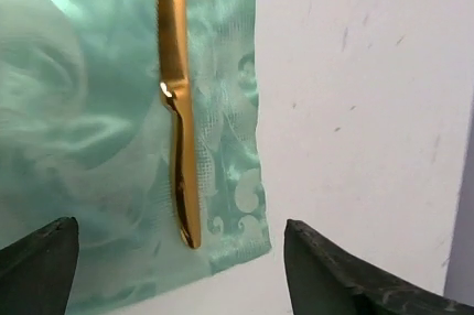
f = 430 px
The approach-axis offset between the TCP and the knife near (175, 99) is 118 mm.
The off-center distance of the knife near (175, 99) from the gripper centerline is 7 mm left.
